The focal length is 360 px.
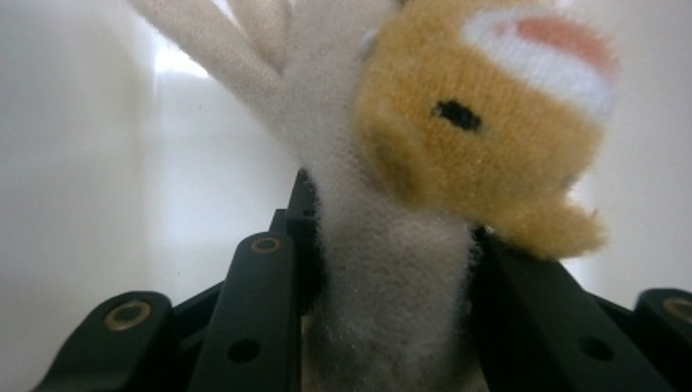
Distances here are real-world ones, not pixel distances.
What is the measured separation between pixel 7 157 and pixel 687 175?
301 mm

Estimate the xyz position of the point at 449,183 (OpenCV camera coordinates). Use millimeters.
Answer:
(19, -2, 65)

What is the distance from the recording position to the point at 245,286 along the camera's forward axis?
6.3 centimetres

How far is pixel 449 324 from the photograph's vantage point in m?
0.073

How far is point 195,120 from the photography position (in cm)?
16.3

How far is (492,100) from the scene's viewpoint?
0.061 m

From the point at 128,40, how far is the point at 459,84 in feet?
0.515

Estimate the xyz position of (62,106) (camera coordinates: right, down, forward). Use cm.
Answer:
(-11.8, -3.7, 14.6)

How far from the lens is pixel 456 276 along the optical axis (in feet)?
0.231

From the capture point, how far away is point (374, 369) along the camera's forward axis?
0.076 m

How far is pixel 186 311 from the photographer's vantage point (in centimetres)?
6.6

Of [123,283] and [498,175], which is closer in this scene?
[498,175]

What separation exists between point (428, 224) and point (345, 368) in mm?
38

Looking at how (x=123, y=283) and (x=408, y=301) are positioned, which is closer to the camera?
(x=408, y=301)

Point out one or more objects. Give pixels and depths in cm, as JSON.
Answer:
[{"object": "plush toy", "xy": [457, 154], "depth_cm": 6.4}]

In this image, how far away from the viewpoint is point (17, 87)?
0.453 ft

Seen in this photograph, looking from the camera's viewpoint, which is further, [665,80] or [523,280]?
[665,80]
